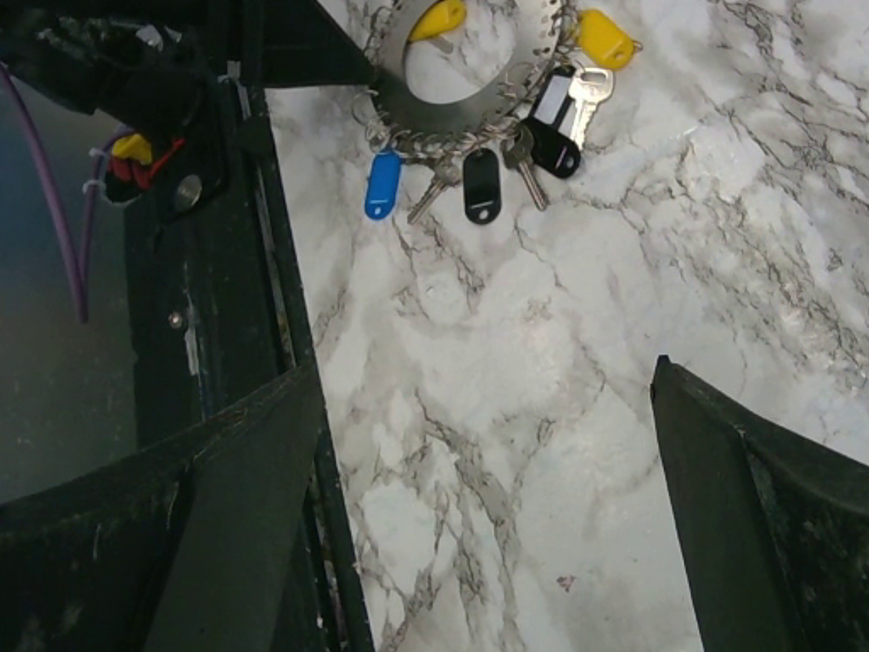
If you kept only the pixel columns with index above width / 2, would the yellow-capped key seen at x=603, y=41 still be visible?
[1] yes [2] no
1
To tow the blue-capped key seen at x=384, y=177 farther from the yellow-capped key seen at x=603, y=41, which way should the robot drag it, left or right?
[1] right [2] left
2
